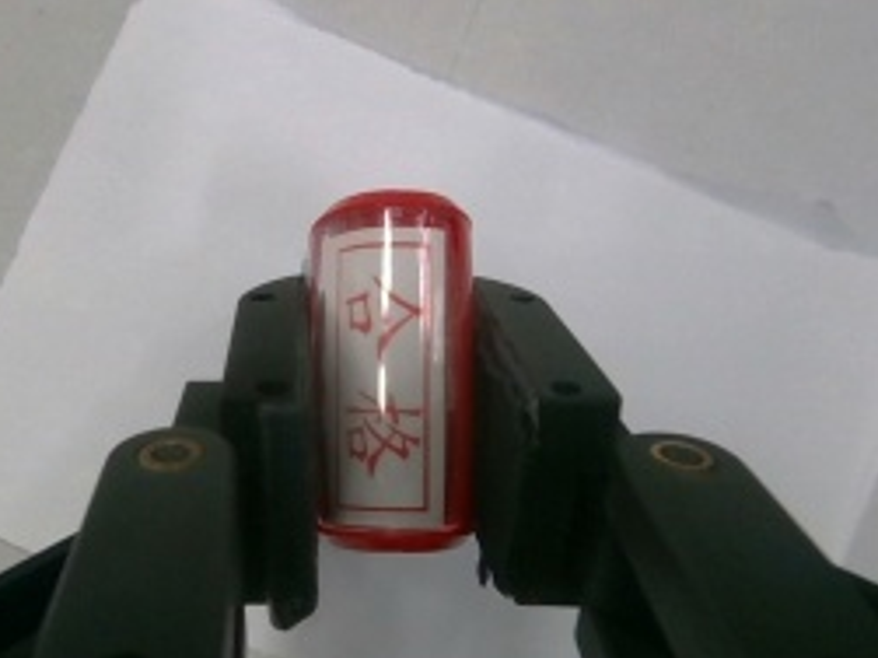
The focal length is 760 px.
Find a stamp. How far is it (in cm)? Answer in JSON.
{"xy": [390, 383], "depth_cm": 10.0}
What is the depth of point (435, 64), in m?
0.137
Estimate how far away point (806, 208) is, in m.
0.136
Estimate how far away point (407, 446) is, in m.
0.100
